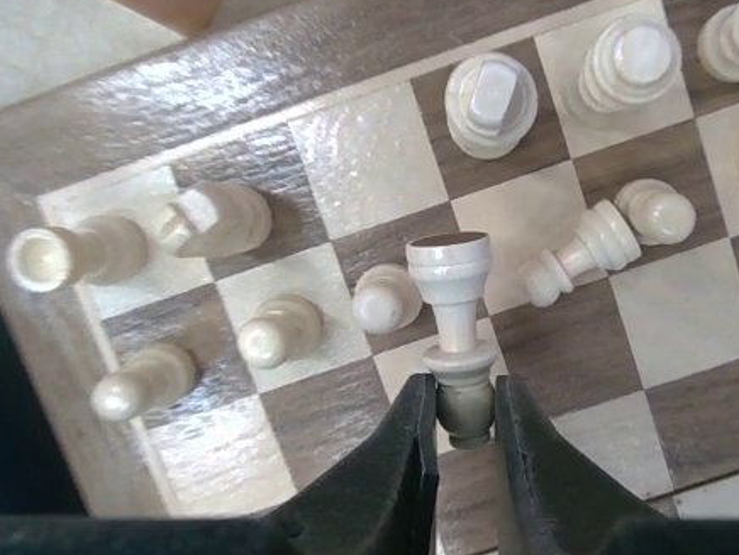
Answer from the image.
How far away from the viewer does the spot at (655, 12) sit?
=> 0.165 metres
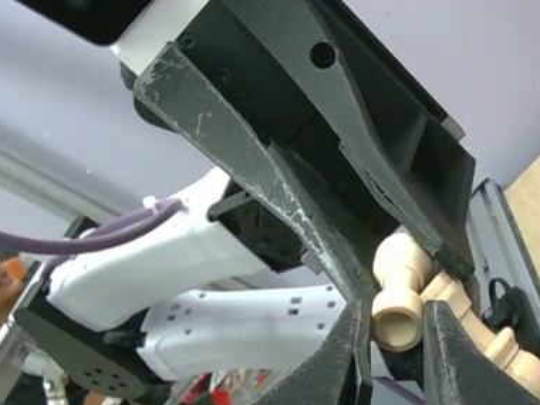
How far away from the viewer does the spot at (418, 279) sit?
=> 0.147 metres
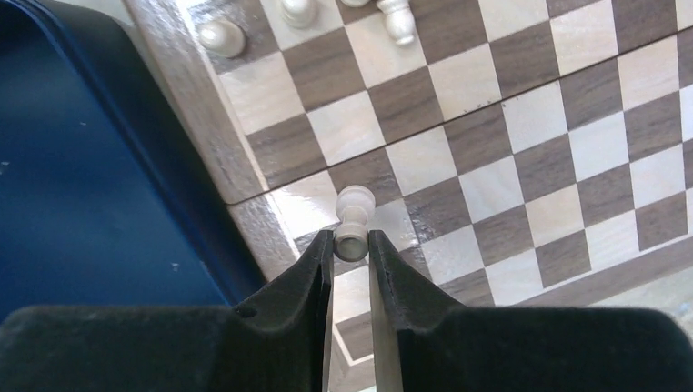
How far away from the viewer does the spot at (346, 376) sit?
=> 0.243 metres
